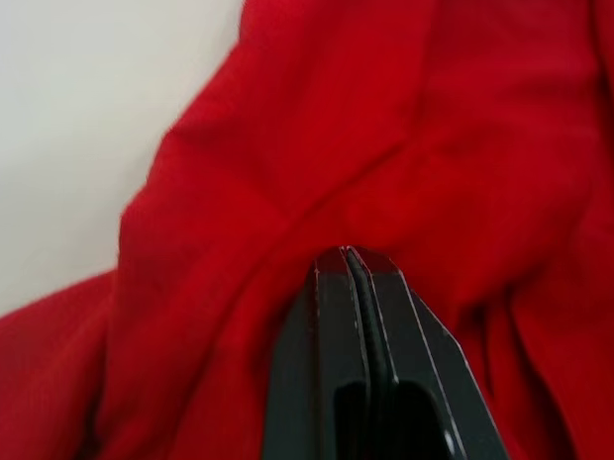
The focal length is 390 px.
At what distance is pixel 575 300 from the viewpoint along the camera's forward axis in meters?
0.094

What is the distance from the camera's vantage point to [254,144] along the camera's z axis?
0.306 feet

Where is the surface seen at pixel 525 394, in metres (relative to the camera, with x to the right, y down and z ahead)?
(0.048, 0.036, 0.085)

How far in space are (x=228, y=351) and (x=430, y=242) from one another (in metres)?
0.053

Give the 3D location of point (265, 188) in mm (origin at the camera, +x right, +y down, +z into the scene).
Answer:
(-10, -10, 94)

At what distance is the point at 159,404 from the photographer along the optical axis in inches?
2.74

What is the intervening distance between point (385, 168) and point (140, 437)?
0.081 m

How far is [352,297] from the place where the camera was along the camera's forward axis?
0.227 ft

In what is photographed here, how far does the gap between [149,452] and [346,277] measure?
0.047m

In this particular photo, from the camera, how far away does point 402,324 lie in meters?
0.065

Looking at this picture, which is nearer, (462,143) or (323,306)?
(323,306)

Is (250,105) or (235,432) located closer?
(235,432)

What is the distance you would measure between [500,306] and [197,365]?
0.072 meters

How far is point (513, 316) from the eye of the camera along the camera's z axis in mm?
94

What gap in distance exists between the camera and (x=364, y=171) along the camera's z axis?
10.1cm

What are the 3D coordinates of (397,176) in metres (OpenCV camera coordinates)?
(0.024, -0.014, 0.103)

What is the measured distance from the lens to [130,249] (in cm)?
7.5

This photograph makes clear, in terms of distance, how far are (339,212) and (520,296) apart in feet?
0.162

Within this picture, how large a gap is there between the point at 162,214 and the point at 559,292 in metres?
0.095

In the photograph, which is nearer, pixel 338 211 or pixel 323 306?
pixel 323 306

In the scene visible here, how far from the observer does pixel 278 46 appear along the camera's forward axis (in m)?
0.095
